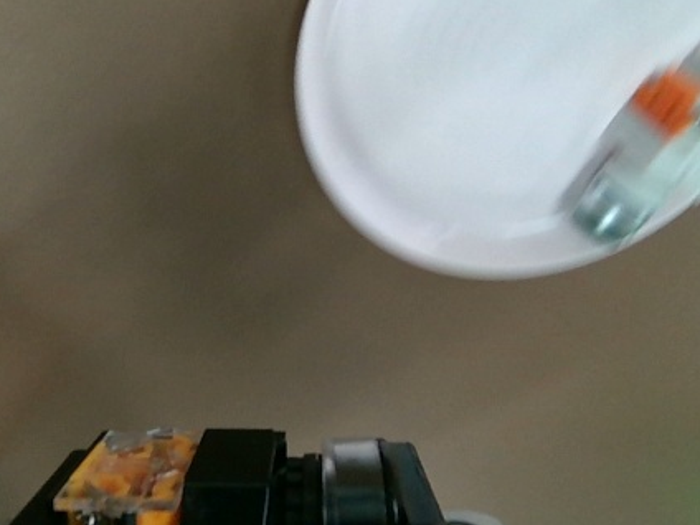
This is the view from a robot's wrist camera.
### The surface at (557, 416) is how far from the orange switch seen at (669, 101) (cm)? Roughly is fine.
I'd say 20 centimetres.

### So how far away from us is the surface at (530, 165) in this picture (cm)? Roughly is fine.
About 29 centimetres from the camera.

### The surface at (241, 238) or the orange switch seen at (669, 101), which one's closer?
The orange switch seen at (669, 101) is in front.

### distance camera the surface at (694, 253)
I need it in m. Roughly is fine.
Its depth is about 0.32 metres.

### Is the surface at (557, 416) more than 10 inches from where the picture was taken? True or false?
true

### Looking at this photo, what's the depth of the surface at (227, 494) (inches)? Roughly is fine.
Depth: 5 inches.

